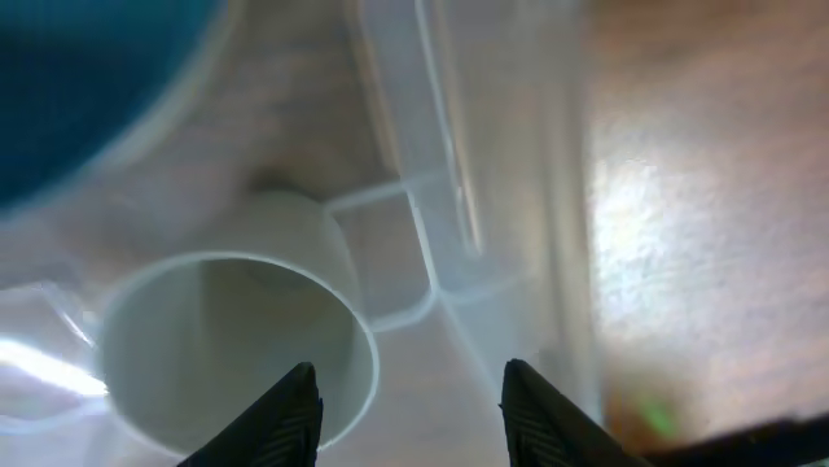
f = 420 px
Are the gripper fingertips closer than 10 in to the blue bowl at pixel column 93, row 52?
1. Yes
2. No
1

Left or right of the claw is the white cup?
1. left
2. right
1

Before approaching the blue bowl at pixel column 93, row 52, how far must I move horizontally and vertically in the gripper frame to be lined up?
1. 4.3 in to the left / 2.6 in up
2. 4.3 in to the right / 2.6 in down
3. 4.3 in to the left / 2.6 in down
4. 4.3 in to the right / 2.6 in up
1

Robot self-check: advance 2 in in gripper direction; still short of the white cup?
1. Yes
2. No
1

